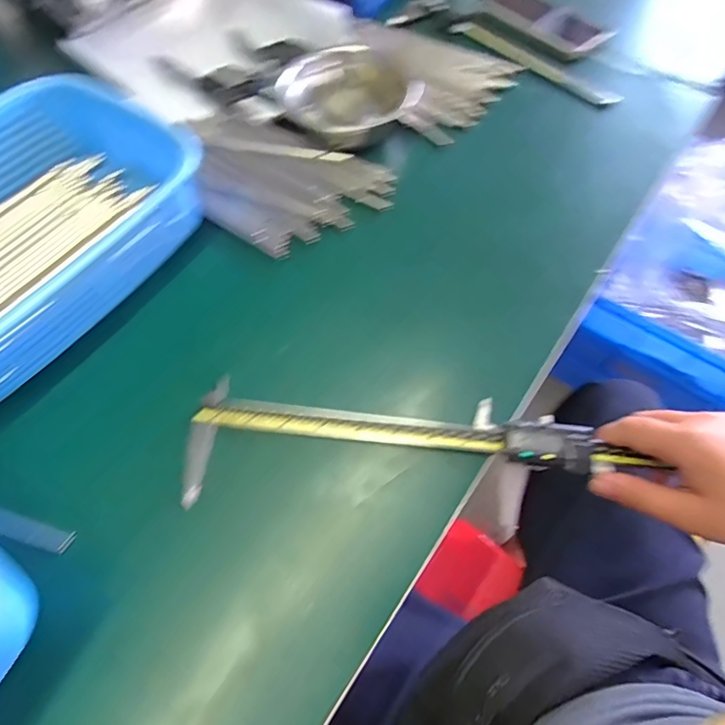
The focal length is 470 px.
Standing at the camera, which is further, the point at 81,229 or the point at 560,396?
the point at 560,396

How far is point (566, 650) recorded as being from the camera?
1.144ft

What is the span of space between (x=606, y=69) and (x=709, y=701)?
603 millimetres

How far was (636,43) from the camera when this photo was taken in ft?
7.072

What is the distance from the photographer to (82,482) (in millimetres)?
388

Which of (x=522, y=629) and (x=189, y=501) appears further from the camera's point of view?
(x=522, y=629)

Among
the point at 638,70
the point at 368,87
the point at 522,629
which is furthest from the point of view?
the point at 638,70

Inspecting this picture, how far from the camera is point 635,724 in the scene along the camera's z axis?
12.18 inches

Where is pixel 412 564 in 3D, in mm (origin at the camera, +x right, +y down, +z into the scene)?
(32, 131, 305)

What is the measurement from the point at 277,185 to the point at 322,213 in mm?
63

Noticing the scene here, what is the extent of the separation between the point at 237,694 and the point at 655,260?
100.2 cm

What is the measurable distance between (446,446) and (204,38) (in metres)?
0.578

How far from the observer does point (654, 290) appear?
93.0cm

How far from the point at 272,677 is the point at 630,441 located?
262 mm

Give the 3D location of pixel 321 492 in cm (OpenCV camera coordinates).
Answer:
(-2.8, 8.9, 32.1)

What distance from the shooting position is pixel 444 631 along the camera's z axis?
1.571 ft

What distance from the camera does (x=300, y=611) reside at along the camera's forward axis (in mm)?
286

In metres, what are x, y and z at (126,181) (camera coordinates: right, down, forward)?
(-0.227, -0.174, 0.453)

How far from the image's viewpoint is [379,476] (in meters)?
0.324

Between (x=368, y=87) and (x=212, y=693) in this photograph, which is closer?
(x=212, y=693)

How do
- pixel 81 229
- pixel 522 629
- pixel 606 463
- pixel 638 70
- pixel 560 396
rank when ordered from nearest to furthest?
1. pixel 606 463
2. pixel 522 629
3. pixel 81 229
4. pixel 638 70
5. pixel 560 396

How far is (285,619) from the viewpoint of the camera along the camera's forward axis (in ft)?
0.929

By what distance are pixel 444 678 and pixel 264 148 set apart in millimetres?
490
